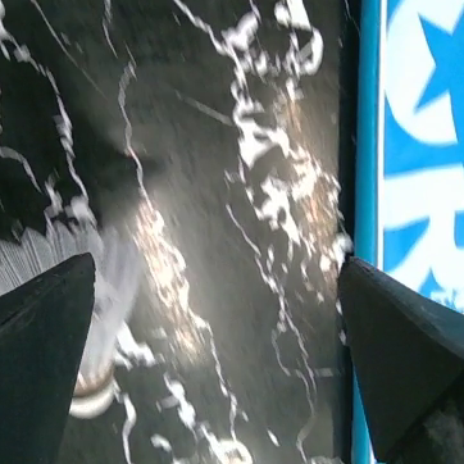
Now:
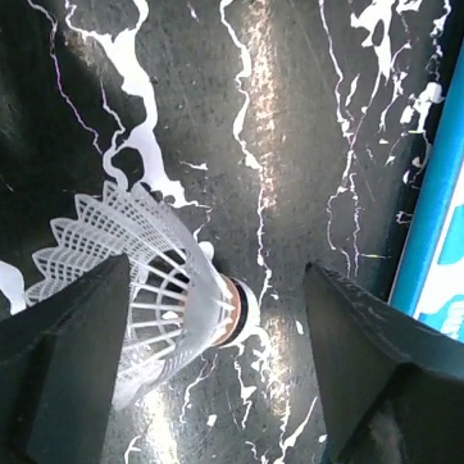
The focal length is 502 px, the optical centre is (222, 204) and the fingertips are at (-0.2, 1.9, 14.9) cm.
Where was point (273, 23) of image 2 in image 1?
[191, 233]
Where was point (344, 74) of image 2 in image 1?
[260, 250]
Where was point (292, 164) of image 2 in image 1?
[232, 320]
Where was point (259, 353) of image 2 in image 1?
[241, 460]
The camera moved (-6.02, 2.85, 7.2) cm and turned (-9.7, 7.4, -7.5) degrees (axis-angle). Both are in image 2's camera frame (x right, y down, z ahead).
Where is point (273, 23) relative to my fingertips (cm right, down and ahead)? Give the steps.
Match in image 1: (191, 233)
Lens distortion: small
Corrected for the turn = (191, 233) rotated by (9.7, -7.4, 7.5) degrees = (127, 139)
Parallax in x = 127 − 273 = -146 px
Pixels from centre = 127 − 222 = -95 px
Depth = (focal length × move right − pixels from centre × move ahead) ÷ parallax = (502 × (-6.02) − (-95) × 7.2) ÷ (-146) = (-3022.04 − (-684)) ÷ (-146) = -2338.04 ÷ (-146) = 16.0 cm
Right of the camera = (x − centre x) × depth ÷ focal length = (273 − 222) × 16.0 ÷ 502 = 1.6 cm
Down from the camera = (y − centre y) × depth ÷ focal length = (23 − 204) × 16.0 ÷ 502 = -5.8 cm
From the fingertips = (right, down, depth) − fingertips = (1.6, -5.8, 16.0) − (-0.2, 1.9, 14.9) = (1.8, -7.7, 1.1) cm
Is that point where the fingertips would close? no
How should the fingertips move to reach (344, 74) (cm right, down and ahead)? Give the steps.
Match in image 1: (260, 250)
Lens distortion: small
Corrected for the turn = (260, 250) rotated by (9.7, -7.4, 7.5) degrees = (194, 165)
Parallax in x = 194 − 344 = -150 px
Pixels from centre = 194 − 222 = -28 px
Depth = (focal length × move right − pixels from centre × move ahead) ÷ parallax = (502 × (-6.02) − (-28) × 7.2) ÷ (-150) = (-3022.04 − (-201.6)) ÷ (-150) = -2820.44 ÷ (-150) = 18.8 cm
Right of the camera = (x − centre x) × depth ÷ focal length = (344 − 222) × 18.8 ÷ 502 = 4.6 cm
Down from the camera = (y − centre y) × depth ÷ focal length = (74 − 204) × 18.8 ÷ 502 = -4.9 cm
From the fingertips = (right, down, depth) − fingertips = (4.6, -4.9, 18.8) − (-0.2, 1.9, 14.9) = (4.8, -6.8, 3.9) cm
Is that point where the fingertips would close? no
